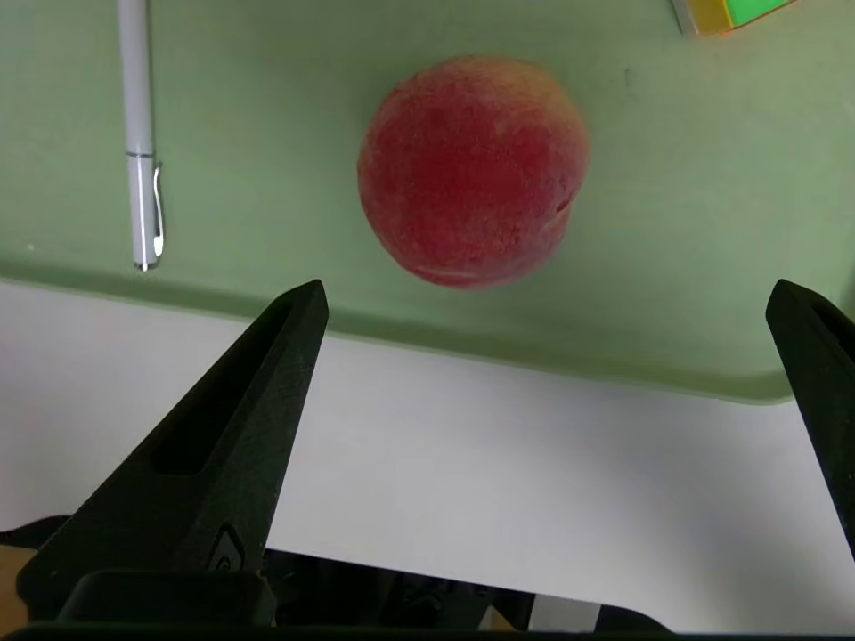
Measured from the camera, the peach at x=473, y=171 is 15 cm away.
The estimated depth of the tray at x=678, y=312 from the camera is 24 cm.
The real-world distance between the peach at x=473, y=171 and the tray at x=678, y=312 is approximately 12 cm.
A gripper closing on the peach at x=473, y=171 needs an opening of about 6 cm.
